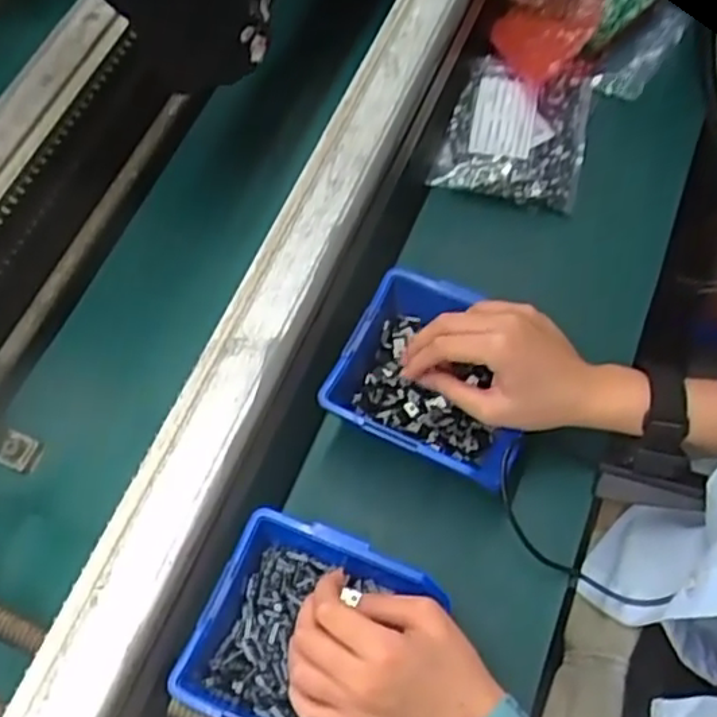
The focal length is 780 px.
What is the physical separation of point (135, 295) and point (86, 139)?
0.13 meters

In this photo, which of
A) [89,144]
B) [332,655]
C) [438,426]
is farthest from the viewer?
[89,144]

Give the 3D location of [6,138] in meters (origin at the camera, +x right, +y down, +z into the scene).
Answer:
(-0.250, -0.156, 0.556)

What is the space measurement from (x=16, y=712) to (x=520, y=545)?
1.073 feet

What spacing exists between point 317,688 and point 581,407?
0.784 ft

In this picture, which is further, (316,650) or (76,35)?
(76,35)

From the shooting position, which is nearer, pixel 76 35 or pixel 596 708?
pixel 596 708

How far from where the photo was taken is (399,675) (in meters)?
0.41

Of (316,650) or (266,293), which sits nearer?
(316,650)

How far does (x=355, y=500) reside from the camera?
55.8 cm

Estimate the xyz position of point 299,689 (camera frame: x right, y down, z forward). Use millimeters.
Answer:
(-32, 179, 419)

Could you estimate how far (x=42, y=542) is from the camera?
1.793 feet

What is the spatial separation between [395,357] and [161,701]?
10.81 inches

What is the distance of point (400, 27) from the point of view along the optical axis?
593 millimetres

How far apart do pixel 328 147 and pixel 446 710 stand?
366mm

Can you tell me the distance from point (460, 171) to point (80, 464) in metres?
0.38

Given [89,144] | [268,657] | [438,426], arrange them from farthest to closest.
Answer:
1. [89,144]
2. [438,426]
3. [268,657]

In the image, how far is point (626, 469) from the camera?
493mm

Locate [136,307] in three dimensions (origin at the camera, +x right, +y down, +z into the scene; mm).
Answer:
(-185, -42, 653)

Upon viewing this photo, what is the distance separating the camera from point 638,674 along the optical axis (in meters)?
0.50

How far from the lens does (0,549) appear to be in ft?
1.79

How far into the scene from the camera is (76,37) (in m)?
0.62

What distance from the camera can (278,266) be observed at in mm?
502
